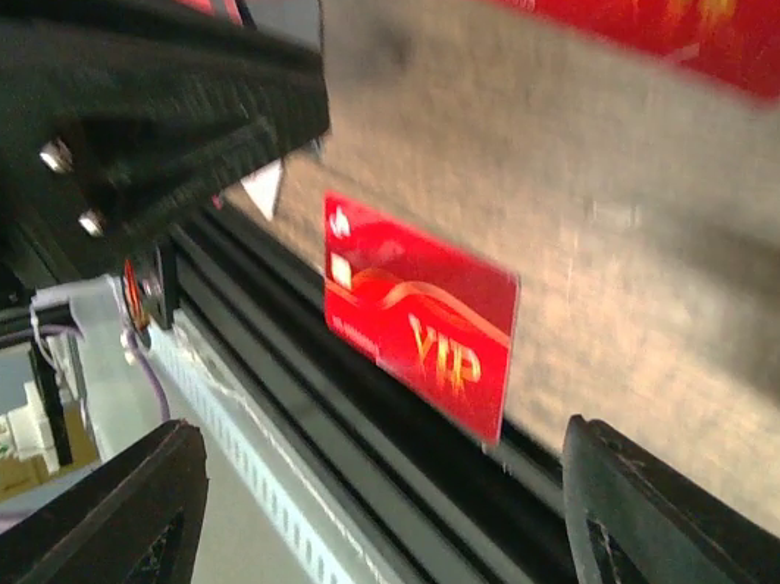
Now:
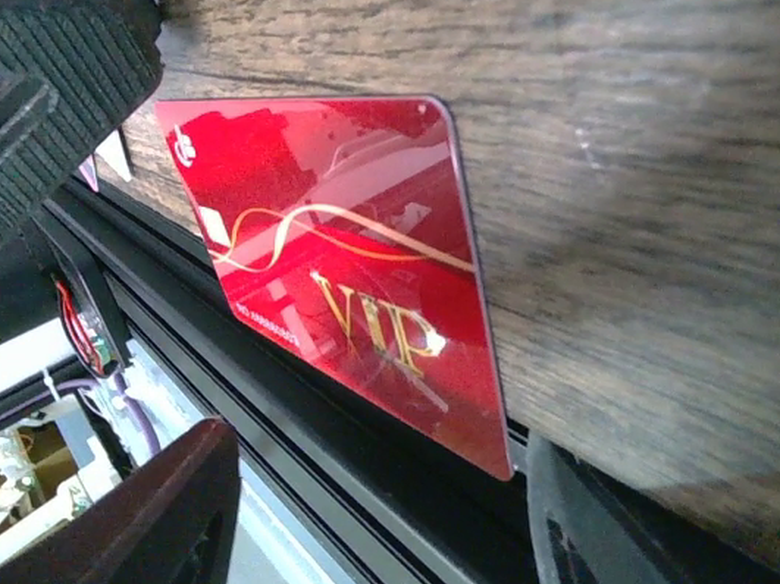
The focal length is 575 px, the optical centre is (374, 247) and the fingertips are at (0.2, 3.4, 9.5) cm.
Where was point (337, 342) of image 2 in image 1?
[411, 358]
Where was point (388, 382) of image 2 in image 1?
[440, 388]
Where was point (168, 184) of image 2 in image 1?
[307, 231]
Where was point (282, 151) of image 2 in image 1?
[417, 254]
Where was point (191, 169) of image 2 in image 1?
[339, 235]
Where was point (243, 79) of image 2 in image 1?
[403, 209]
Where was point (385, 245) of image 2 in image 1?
[467, 320]
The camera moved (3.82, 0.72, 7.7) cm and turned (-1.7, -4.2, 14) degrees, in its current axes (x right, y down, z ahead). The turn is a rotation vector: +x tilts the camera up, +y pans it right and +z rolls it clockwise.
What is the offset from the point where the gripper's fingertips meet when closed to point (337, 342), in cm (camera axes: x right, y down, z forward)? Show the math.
In image 1: (411, 358)
Lens distortion: small
With the camera's turn undone = (411, 358) rotated by (1.7, 4.2, -14) degrees = (477, 324)
Parallax in x = 477 − 337 = 140 px
Pixels from centre = 477 − 374 = 103 px
Depth = (focal length × move right − pixels from centre × move ahead) ÷ parallax = (575 × 3.82 − 103 × 7.7) ÷ 140 = (2196.5 − 793.1) ÷ 140 = 1403.4 ÷ 140 = 10.0 cm
Right of the camera = (x − centre x) × depth ÷ focal length = (337 − 374) × 10.0 ÷ 575 = -0.6 cm
Down from the camera = (y − centre y) × depth ÷ focal length = (342 − 247) × 10.0 ÷ 575 = 1.7 cm
From the fingertips = (right, down, depth) − fingertips = (-0.6, 1.7, 10.0) − (0.2, 3.4, 9.5) = (-0.8, -1.7, 0.5) cm
Between the fingers? maybe
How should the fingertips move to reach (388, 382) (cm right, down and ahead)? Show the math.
In image 1: (440, 388)
Lens distortion: small
With the camera's turn undone = (440, 388) rotated by (1.7, 4.2, -14) degrees = (513, 347)
Parallax in x = 513 − 388 = 125 px
Pixels from centre = 513 − 374 = 139 px
Depth = (focal length × move right − pixels from centre × move ahead) ÷ parallax = (575 × 3.82 − 139 × 7.7) ÷ 125 = (2196.5 − 1070.3) ÷ 125 = 1126.2 ÷ 125 = 9.0 cm
Right of the camera = (x − centre x) × depth ÷ focal length = (388 − 374) × 9.0 ÷ 575 = 0.2 cm
Down from the camera = (y − centre y) × depth ÷ focal length = (382 − 247) × 9.0 ÷ 575 = 2.1 cm
From the fingertips = (right, down, depth) − fingertips = (0.2, 2.1, 9.0) − (0.2, 3.4, 9.5) = (0.0, -1.3, -0.5) cm
Between the fingers? maybe
